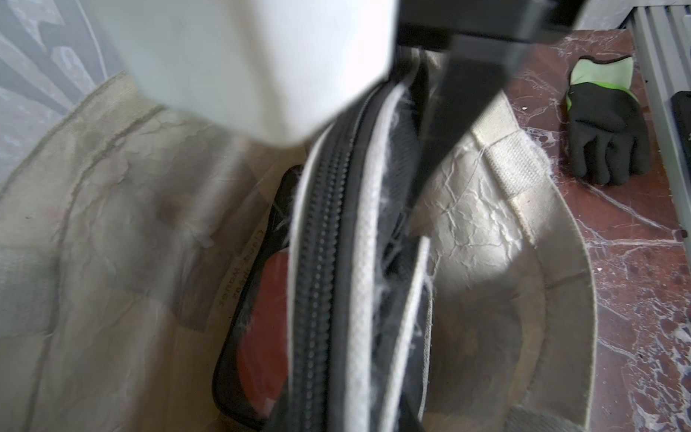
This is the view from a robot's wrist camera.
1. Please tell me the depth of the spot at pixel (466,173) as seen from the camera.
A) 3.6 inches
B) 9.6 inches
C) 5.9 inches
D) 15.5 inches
C
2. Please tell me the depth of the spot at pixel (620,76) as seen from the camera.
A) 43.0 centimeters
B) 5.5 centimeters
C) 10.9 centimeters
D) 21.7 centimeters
A
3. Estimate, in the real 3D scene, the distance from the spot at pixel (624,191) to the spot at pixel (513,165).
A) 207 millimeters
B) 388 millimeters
B
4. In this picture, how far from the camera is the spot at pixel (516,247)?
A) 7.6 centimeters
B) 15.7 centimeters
B
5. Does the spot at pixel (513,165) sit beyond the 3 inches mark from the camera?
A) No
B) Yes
B
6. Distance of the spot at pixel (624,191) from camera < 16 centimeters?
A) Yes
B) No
B
